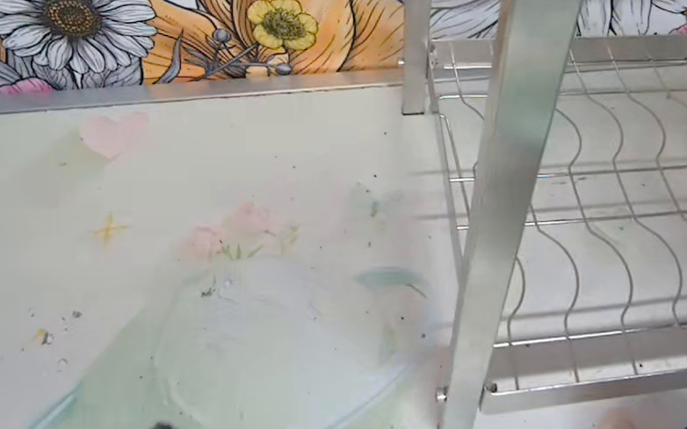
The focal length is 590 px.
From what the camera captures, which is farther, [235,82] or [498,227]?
[235,82]

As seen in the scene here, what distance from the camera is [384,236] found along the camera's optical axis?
1.539ft

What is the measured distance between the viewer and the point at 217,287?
0.458 metres

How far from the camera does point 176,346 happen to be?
0.437 metres

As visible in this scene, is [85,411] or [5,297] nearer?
[85,411]

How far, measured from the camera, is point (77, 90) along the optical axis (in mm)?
604

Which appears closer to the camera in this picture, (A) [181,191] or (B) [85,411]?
(B) [85,411]

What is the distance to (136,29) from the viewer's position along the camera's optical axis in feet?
1.827

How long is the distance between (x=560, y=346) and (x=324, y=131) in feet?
0.856

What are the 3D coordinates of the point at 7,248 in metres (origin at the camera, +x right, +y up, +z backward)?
(-0.228, -0.017, -0.491)

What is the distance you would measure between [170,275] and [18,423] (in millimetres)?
110

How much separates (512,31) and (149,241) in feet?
1.266

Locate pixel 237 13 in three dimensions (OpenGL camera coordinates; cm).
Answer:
(-9.0, 17.0, -54.4)

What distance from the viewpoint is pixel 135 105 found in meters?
0.562

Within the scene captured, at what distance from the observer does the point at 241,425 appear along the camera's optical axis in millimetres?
404

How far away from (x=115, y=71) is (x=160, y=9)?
0.083 m

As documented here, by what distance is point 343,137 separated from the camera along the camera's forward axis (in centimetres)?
52.8

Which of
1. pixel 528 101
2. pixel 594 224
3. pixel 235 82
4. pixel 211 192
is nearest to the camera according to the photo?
pixel 528 101

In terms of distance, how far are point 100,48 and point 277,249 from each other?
0.831ft

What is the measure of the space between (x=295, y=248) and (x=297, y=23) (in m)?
0.206

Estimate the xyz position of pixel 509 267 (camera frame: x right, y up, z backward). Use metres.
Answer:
(0.068, -0.019, -0.236)

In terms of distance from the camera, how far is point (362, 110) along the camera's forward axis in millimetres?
545

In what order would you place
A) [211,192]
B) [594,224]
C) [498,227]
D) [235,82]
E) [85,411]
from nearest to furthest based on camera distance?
[498,227] < [85,411] < [594,224] < [211,192] < [235,82]
